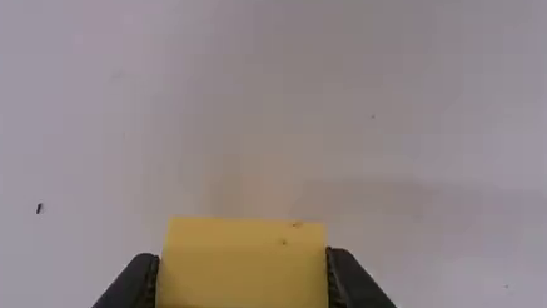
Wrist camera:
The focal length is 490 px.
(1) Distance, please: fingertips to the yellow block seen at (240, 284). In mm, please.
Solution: 7
